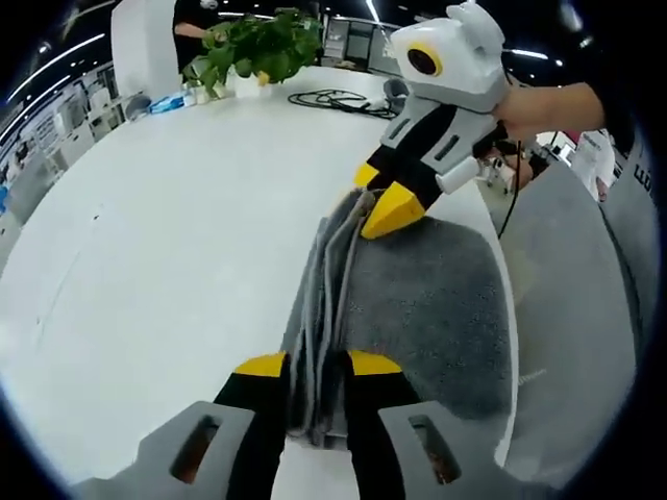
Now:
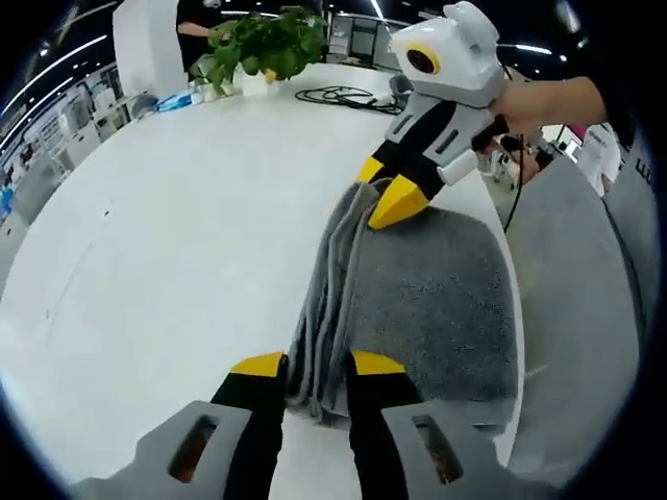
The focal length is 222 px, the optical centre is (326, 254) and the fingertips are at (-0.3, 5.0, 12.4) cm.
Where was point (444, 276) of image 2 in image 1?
[438, 288]
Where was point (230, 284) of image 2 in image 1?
[221, 290]
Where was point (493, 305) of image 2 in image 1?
[487, 320]
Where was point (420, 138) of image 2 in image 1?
[418, 143]
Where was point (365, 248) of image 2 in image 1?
[358, 258]
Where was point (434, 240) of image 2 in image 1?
[428, 251]
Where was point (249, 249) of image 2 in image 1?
[239, 255]
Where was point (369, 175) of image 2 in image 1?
[365, 182]
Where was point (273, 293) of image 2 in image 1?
[264, 300]
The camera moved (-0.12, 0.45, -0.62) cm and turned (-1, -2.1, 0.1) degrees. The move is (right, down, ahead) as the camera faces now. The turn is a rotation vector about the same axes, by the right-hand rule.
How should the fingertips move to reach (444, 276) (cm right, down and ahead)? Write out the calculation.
In image 1: (438, 288)
Lens distortion: small
Corrected for the turn = (438, 288) rotated by (1, 2.1, -0.1) degrees = (448, 284)
Disparity in y = 284 - 276 = 8 px, too small to triangulate
Depth by eye: about 14.7 cm
Right of the camera: about 8.7 cm
Down from the camera: about 1.6 cm
Offset = (right, down, depth) - fingertips = (8.7, 1.6, 14.7) - (-0.3, 5.0, 12.4) = (9.0, -3.4, 2.3) cm
If I closed now, would that point be between the fingertips? no
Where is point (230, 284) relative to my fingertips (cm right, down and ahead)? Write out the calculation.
In image 1: (221, 290)
Lens distortion: small
Corrected for the turn = (221, 290) rotated by (1, 2.1, -0.1) degrees = (231, 286)
Disparity in y = 286 - 284 = 2 px, too small to triangulate
Depth by eye: about 17.5 cm
Right of the camera: about -8.1 cm
Down from the camera: about 2.6 cm
Offset = (right, down, depth) - fingertips = (-8.1, 2.6, 17.5) - (-0.3, 5.0, 12.4) = (-7.8, -2.4, 5.1) cm
If I closed now, would that point be between the fingertips? no
